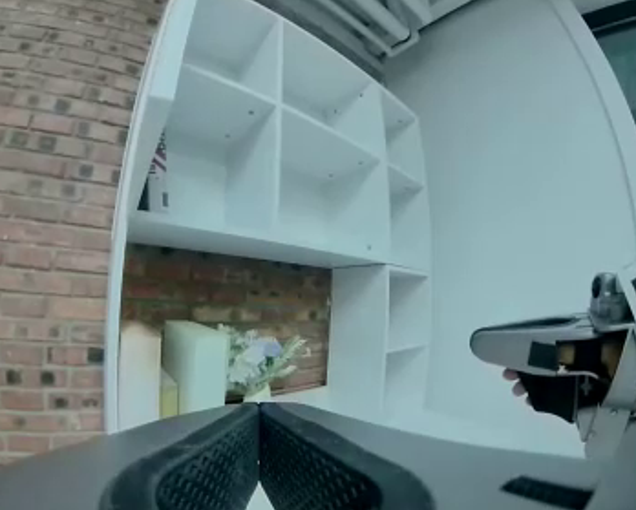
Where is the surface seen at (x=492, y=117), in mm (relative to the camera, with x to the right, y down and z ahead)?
(815, -617, 1149)

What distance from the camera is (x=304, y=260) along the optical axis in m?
0.83

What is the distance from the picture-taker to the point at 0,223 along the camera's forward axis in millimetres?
376

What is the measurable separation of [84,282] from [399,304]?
1.03 metres

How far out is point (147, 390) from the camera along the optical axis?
33.7 centimetres

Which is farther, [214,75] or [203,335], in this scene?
[214,75]

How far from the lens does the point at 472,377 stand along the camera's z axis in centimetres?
106.2

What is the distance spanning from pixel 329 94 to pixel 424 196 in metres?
0.52

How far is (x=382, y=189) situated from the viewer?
2.809 feet

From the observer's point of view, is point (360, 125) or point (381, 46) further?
point (381, 46)

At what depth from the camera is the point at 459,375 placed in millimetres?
1098

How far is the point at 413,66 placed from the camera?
4.813ft

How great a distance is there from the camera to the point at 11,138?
39.2 centimetres

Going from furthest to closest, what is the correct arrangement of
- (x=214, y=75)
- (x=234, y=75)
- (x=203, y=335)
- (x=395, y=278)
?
(x=395, y=278) > (x=234, y=75) > (x=214, y=75) > (x=203, y=335)

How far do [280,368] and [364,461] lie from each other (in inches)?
19.64

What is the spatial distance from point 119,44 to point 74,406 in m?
1.05

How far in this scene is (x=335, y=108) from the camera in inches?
40.38

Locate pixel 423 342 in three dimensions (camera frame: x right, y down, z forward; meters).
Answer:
(0.377, 0.303, 0.954)

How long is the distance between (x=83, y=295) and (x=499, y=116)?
1681 mm

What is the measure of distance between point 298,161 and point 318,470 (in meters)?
0.87

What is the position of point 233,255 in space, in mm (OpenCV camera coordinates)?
(-238, -1, 752)

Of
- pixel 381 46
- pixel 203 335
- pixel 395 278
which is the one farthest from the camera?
pixel 381 46

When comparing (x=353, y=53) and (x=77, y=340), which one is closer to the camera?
(x=77, y=340)
